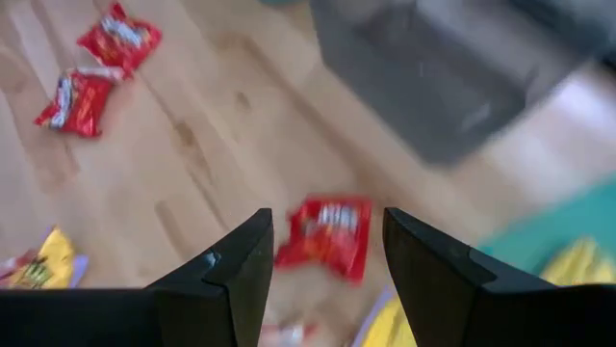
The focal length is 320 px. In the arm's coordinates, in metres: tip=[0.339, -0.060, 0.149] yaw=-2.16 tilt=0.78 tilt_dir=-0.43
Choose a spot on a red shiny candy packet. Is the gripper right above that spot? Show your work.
Red shiny candy packet: pixel (326, 234)
Going straight down, the gripper lands at: (347, 269)
Gap right in the picture ≈ -0.014 m
Gap up in the picture ≈ 0.025 m
Picture right, in the arm's axes = (cos(yaw), sin(yaw)) = (cos(-2.16), sin(-2.16)) = (-0.556, -0.831)
Picture up, in the arm's axes = (-sin(yaw), cos(yaw)) = (0.831, -0.556)
Move = gap right · picture right + gap up · picture up = -0.014 · (-0.556, -0.831) + 0.025 · (0.831, -0.556) = (0.029, -0.002) m
Target = tip + move = (0.339, -0.060) + (0.029, -0.002) = (0.368, -0.062) m
Distance to move = √(0.029² + (-0.002)²) = 0.029 m
Lined up (within 0.02 m)? 0.029 ≥ 0.02, so no
